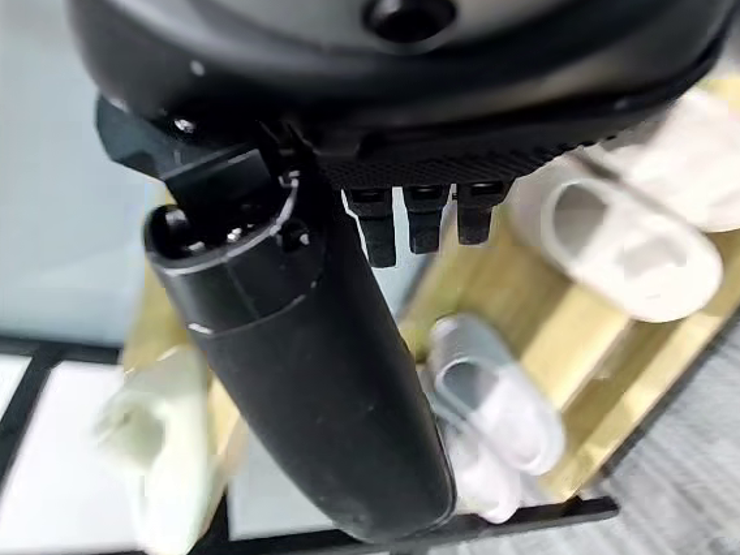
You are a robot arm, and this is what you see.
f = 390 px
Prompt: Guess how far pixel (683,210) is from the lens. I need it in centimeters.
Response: 34.9 centimeters from the camera.

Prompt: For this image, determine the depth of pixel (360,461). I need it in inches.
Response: That's 2.7 inches.

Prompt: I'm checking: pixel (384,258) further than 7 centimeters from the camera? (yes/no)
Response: yes

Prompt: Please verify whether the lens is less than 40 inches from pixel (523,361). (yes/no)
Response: yes

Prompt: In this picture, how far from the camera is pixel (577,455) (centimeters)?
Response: Pixel (577,455) sits about 57.6 centimeters away.

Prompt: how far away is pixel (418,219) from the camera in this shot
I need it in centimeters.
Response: It's roughly 15.6 centimeters from the lens.

